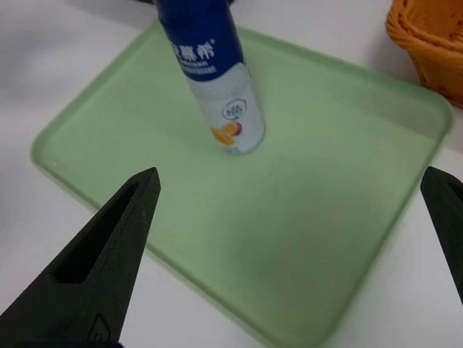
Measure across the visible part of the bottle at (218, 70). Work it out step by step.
Physical size ≈ 4.4 cm
Endpoints: (187, 80), (244, 63)
Apparent size = √((244 - 187)² + (80 - 63)²) = 59 px
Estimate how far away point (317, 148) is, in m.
0.326
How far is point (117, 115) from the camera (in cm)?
39.6
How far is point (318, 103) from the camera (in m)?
0.351
